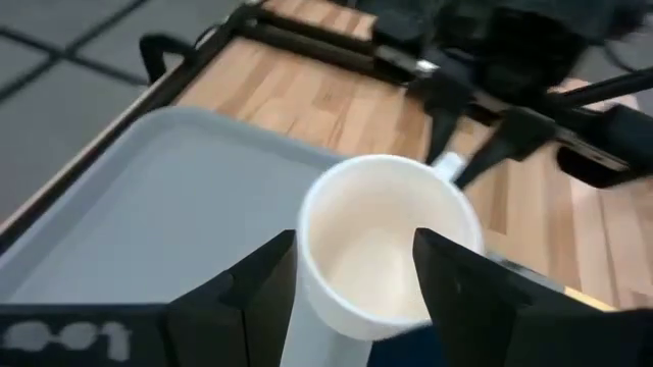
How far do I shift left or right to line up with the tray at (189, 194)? Left: 6.7 inches.
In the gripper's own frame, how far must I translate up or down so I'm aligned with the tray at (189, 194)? Down: 3.2 inches.
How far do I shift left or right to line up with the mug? Right: 0.7 inches.
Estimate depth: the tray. Approximately 14.9 inches.
